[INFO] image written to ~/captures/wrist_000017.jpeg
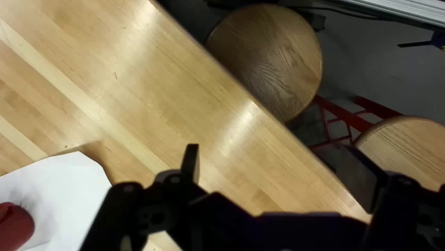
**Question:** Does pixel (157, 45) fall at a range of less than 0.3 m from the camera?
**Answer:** no

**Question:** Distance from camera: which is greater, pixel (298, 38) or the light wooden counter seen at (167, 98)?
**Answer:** pixel (298, 38)

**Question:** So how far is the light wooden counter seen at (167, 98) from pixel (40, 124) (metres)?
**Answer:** 0.220 m

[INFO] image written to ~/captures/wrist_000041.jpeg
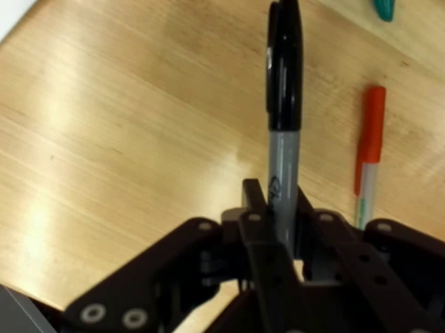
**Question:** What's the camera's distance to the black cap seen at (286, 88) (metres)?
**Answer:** 0.132 m

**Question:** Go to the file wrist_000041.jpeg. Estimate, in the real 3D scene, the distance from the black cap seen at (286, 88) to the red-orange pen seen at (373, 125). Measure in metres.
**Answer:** 0.081 m

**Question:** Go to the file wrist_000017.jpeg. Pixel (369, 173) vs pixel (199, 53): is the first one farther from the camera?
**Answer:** no

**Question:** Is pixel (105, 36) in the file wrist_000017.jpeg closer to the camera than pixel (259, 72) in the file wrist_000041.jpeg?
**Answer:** no

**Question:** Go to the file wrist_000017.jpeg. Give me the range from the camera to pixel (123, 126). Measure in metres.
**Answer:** 0.415 m

